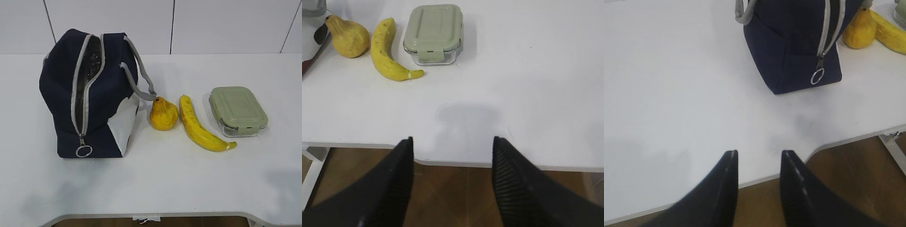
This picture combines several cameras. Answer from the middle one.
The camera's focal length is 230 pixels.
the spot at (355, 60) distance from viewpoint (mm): 483
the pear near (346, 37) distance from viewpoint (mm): 445
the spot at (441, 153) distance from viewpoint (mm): 348
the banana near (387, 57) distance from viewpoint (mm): 430
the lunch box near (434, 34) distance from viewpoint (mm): 418
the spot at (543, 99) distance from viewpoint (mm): 391
